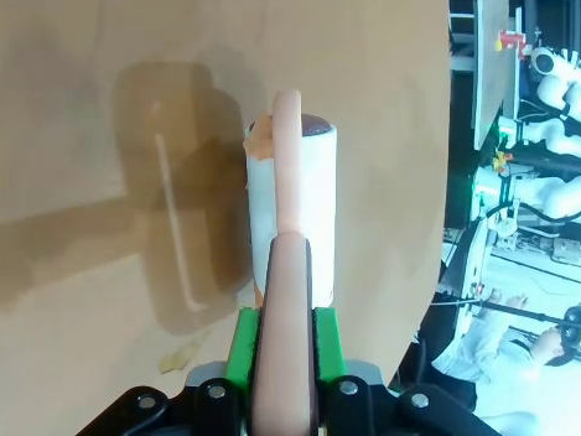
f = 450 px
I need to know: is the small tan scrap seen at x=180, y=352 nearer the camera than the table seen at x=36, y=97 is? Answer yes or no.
No.

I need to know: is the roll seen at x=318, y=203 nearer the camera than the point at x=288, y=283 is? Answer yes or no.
No.

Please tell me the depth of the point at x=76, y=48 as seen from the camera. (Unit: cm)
14.6 cm.

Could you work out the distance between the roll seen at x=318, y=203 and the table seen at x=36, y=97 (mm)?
120 mm.

